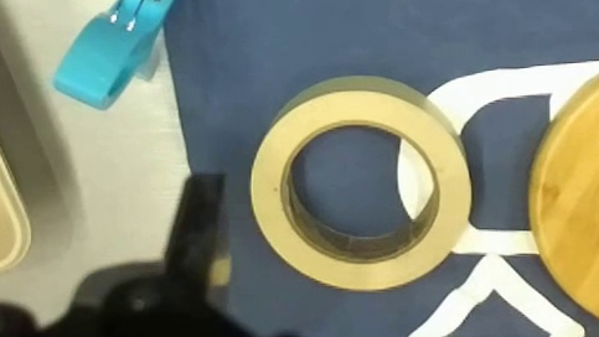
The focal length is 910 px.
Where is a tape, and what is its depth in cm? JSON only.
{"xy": [272, 185], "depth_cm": 47.5}
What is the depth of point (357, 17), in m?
0.46
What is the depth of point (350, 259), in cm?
48.8
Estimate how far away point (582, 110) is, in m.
0.46
